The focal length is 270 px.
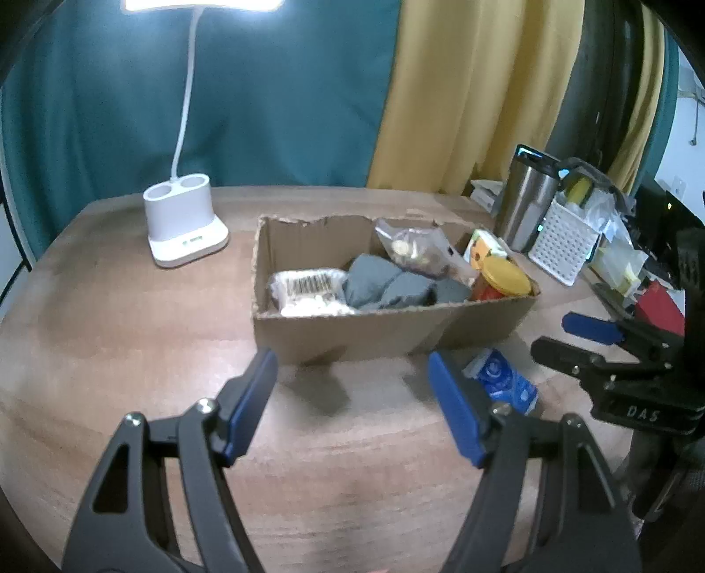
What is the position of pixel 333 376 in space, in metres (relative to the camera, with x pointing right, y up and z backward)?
(-0.014, -0.070, -0.206)

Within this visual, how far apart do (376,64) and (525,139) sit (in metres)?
0.386

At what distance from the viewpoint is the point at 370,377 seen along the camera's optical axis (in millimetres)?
210

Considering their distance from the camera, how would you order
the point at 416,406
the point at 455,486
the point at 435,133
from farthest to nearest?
the point at 435,133 > the point at 416,406 > the point at 455,486

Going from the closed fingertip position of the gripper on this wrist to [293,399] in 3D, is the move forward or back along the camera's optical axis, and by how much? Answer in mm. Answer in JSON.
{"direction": "forward", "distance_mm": 56}

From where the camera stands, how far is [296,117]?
381mm

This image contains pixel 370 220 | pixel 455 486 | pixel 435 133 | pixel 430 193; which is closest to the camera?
pixel 455 486

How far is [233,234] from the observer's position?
0.331 meters

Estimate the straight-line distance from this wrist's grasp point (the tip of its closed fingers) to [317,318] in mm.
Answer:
40

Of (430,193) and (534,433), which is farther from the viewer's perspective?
(430,193)

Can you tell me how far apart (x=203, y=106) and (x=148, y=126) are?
4.37 inches

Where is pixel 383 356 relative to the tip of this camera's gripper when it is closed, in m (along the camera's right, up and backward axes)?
(0.027, -0.023, -0.090)

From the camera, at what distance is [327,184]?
494mm

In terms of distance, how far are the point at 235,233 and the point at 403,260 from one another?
22.4 centimetres

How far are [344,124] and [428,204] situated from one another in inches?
8.68

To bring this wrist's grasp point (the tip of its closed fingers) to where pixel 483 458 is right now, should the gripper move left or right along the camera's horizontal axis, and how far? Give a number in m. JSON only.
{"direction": "right", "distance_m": 0.038}

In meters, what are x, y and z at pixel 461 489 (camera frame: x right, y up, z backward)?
(0.080, -0.145, -0.143)

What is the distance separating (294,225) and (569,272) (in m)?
0.425

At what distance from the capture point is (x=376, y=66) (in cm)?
33.5

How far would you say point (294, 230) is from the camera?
0.251 metres

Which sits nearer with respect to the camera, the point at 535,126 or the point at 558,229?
the point at 558,229

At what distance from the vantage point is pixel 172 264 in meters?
0.263

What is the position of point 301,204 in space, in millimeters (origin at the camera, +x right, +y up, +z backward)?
(-80, 134, -423)

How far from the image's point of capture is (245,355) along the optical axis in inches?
8.14

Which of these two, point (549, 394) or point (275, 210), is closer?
point (549, 394)

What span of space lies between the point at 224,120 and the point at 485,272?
438mm

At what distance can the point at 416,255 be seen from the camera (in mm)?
238
